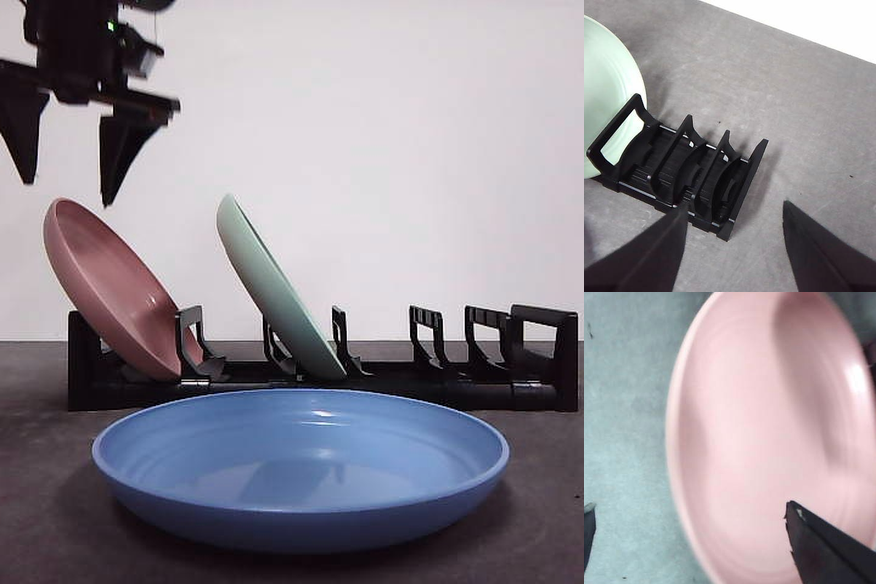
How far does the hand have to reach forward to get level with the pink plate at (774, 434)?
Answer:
11.7 centimetres
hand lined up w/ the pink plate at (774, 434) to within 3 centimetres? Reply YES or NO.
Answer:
NO
